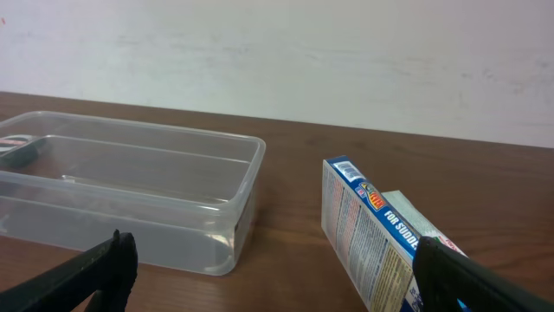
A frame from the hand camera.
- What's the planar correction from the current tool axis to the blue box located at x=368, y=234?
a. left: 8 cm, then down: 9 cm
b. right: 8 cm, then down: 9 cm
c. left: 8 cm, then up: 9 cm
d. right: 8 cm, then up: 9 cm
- b
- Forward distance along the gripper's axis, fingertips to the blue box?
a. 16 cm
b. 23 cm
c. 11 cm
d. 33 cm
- c
